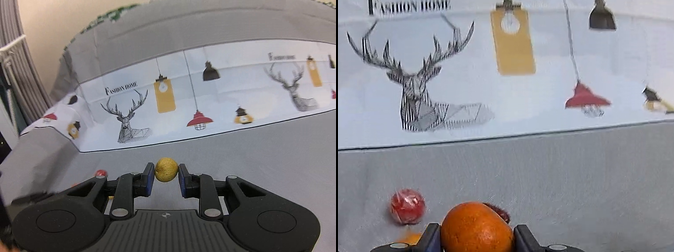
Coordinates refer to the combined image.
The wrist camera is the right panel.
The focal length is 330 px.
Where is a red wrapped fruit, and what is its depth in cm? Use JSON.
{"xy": [407, 206], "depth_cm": 27.1}
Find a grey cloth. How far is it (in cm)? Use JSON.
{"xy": [623, 193], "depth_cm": 32.4}
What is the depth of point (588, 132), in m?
0.42
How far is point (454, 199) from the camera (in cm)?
31.3
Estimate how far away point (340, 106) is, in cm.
42.9
